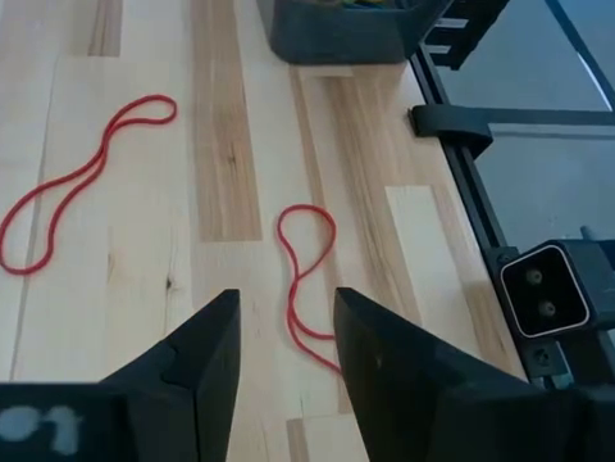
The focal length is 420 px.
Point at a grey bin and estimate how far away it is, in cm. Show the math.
Position in the image: (320, 32)
Opposite edges: (267, 32), (428, 32)
Size in the image = 428 - 267 = 161 px
Real size ≈ 12.2 cm
Depth = focal length * real size / size in the image = 420 * 12.2 / 161 = 31.8 cm
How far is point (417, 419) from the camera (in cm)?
6.5
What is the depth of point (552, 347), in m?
0.23
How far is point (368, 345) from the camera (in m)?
0.08
